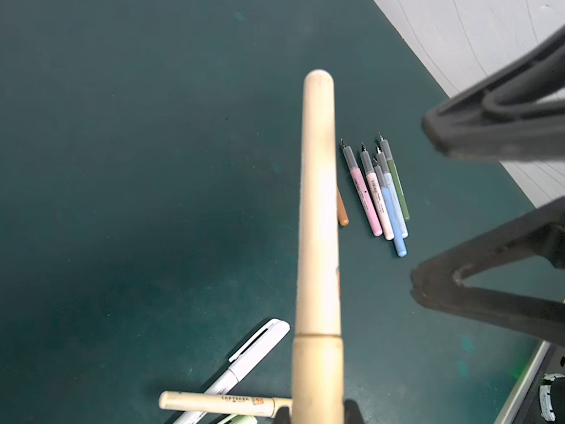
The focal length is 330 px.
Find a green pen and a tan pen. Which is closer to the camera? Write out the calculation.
Green pen: at (382, 142), depth ≈ 43.4 cm
Tan pen: at (175, 400), depth ≈ 21.7 cm
Compare the depths: 21.7 < 43.4
Closer: tan pen
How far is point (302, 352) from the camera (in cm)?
8.1
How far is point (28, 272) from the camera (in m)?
0.231
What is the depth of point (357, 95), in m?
0.464
